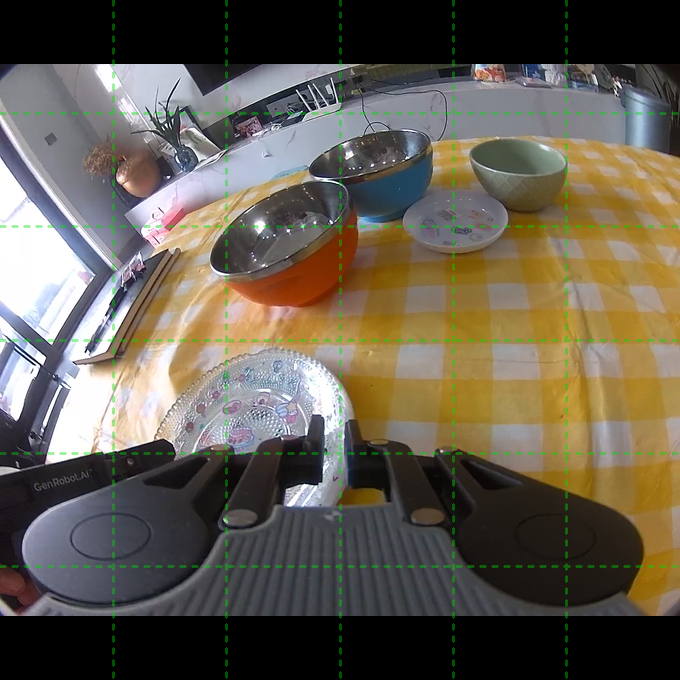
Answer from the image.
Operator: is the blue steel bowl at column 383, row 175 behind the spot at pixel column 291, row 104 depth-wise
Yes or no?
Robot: no
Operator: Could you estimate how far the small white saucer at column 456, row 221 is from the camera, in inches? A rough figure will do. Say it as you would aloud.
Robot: ten inches
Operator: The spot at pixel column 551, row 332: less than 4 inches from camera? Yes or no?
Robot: no
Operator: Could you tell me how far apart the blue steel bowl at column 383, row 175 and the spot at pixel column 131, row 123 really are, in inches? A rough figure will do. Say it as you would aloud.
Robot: ninety-one inches
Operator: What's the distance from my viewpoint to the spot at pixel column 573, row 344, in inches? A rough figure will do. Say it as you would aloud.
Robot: seven inches
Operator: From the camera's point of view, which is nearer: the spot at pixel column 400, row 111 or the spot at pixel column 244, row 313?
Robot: the spot at pixel column 244, row 313
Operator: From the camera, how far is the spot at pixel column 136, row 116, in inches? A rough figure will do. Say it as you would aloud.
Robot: fifty-four inches
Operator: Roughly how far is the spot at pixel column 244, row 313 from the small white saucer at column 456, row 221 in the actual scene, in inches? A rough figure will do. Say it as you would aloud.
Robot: nine inches
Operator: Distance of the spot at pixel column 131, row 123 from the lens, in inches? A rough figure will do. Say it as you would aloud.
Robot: fifty-five inches
